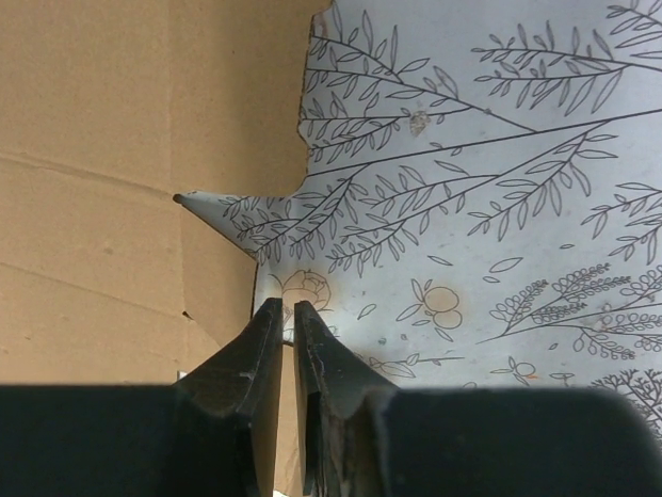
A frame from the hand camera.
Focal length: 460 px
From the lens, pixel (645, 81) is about 11.0 cm away.
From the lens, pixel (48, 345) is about 20.0 cm away.
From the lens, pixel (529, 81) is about 11.4 cm away.
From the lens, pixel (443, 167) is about 12.8 cm away.
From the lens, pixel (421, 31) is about 11.3 cm away.
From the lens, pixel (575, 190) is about 12.4 cm away.
